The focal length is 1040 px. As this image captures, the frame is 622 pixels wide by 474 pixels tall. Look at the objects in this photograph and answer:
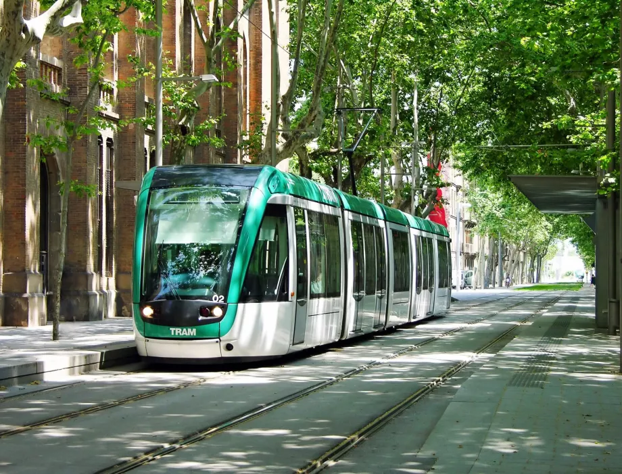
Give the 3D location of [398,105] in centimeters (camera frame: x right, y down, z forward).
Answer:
(397, -598, 4734)

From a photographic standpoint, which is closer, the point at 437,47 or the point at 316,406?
the point at 316,406

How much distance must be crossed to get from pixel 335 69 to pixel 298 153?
7.03 metres

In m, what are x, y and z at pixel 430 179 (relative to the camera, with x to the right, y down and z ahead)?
(5.30, -2.55, 46.34)

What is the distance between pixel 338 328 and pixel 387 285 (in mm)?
4816

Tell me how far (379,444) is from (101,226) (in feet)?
69.6

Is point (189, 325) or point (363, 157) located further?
point (363, 157)

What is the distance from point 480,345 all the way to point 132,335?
6.96 m

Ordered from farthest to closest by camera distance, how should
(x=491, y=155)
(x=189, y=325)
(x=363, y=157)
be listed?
(x=491, y=155), (x=363, y=157), (x=189, y=325)

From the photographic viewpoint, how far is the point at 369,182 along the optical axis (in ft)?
174

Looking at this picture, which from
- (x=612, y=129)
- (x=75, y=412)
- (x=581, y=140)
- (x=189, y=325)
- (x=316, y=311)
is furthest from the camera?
(x=581, y=140)

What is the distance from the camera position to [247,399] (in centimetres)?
1194

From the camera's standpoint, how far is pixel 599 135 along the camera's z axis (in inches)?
1036

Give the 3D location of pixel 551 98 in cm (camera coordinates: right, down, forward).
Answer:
(901, -519, 3909)

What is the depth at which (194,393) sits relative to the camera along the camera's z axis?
12.6 meters

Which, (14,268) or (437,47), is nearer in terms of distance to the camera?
(14,268)

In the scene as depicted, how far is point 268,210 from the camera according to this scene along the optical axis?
15.7 metres

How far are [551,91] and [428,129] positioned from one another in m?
11.9

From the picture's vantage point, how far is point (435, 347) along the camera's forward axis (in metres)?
20.4

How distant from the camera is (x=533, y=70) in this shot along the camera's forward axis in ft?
106

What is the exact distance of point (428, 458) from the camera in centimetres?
817

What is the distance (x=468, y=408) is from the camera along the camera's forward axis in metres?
10.7

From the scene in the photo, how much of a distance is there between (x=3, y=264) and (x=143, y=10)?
931cm
